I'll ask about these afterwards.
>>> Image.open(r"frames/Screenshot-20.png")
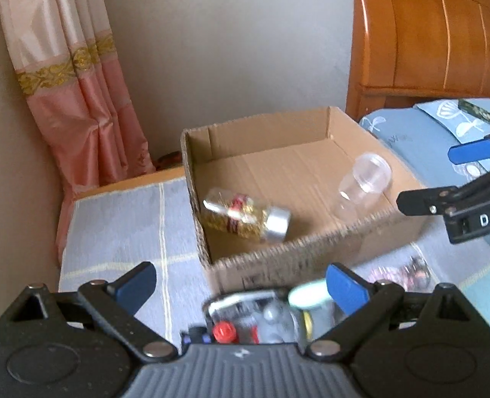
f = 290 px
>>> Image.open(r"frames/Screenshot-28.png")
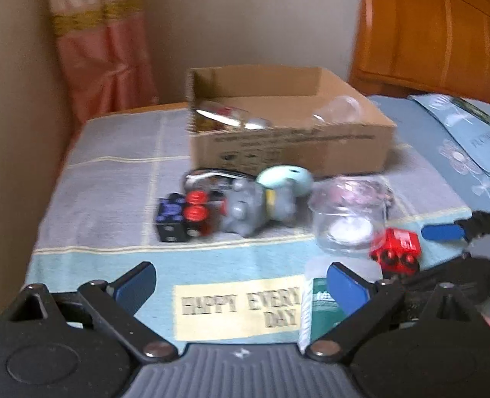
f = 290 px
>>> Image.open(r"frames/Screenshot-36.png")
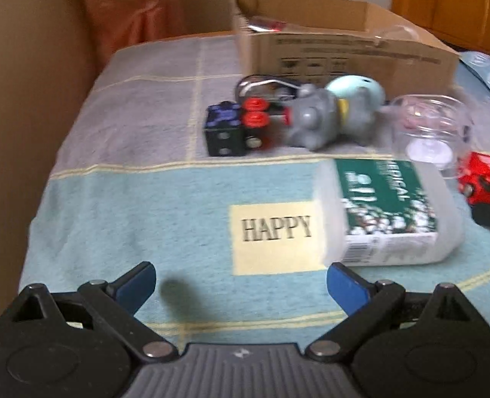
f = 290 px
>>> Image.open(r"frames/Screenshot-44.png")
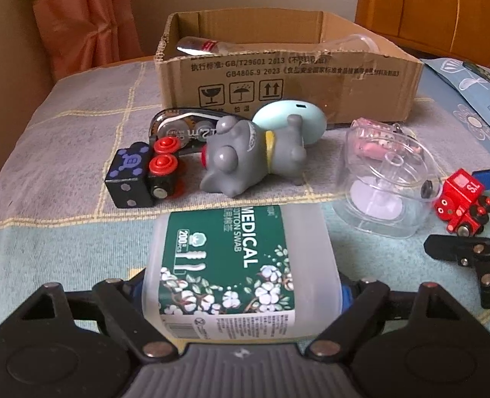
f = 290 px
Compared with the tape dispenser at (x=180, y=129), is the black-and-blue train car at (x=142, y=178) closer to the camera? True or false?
True.

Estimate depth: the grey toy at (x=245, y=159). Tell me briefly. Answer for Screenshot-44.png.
Somewhere near 7.0 in.

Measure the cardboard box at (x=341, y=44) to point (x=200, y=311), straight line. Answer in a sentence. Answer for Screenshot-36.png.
That's roughly 9.4 in.

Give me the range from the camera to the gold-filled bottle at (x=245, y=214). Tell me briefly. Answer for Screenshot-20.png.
Roughly 11.2 in.

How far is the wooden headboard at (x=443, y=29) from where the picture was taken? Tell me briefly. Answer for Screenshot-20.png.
25.5 in from the camera.

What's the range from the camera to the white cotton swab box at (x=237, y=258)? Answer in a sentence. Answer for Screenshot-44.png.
The white cotton swab box at (x=237, y=258) sits about 4.4 in away.

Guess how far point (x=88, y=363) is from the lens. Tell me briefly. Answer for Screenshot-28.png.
About 1.9 in.

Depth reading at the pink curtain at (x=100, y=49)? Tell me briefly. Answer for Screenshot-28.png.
About 21.3 in from the camera.

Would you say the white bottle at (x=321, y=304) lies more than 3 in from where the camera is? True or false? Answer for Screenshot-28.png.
True.

